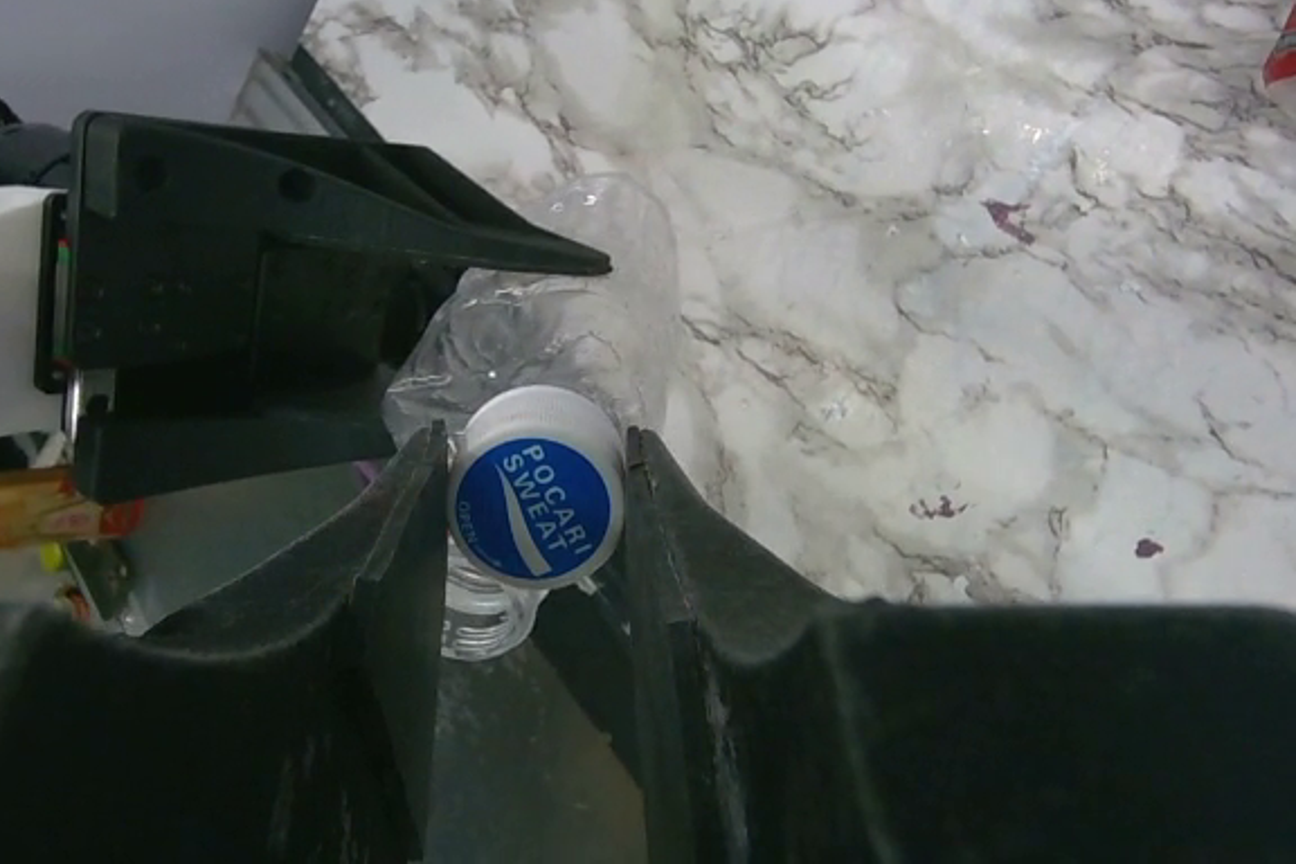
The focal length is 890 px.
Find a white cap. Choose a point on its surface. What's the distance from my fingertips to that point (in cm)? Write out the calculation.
Where the fingertips would meet: pixel (548, 446), depth ≈ 14.9 cm
White cap: pixel (538, 493), depth ≈ 12.7 cm
Ahead = object depth - fingertip depth = 12.7 - 14.9 = -2.2 cm
Right of the fingertips ≈ 0.0 cm
Down from the fingertips ≈ 0.4 cm
Distance = √(ahead² + right² + down²) = √((-2.2)² + 0.0² + 0.4²) = 2.2 cm
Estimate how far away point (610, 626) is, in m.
0.512
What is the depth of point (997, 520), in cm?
38.9
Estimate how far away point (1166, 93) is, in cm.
35.3
